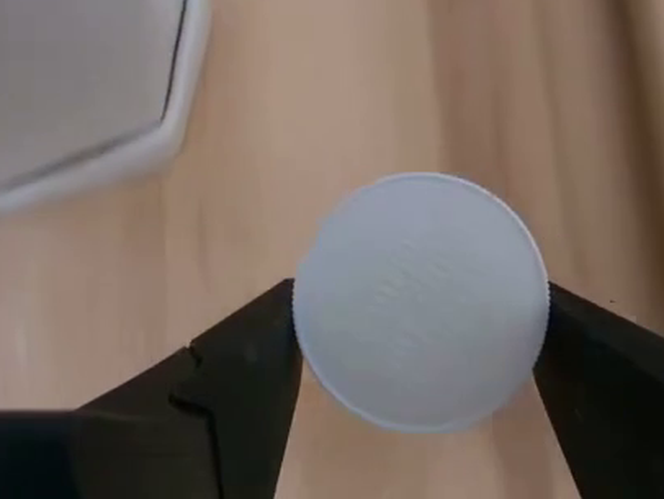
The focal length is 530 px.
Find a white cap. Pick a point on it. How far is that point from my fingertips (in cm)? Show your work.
Where the fingertips would meet: pixel (422, 298), depth ≈ 10.9 cm
White cap: pixel (424, 283), depth ≈ 9.6 cm
Forward = object depth − fingertip depth = 9.6 − 10.9 = -1.3 cm
Right of the fingertips ≈ -0.1 cm
Down from the fingertips ≈ -0.5 cm
Straight-line distance = √(forward² + right² + down²) = √((-1.3)² + (-0.1)² + (-0.5)²) = 1.4 cm
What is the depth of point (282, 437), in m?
0.087
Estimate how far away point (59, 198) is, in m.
0.201
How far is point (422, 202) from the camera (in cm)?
9.9
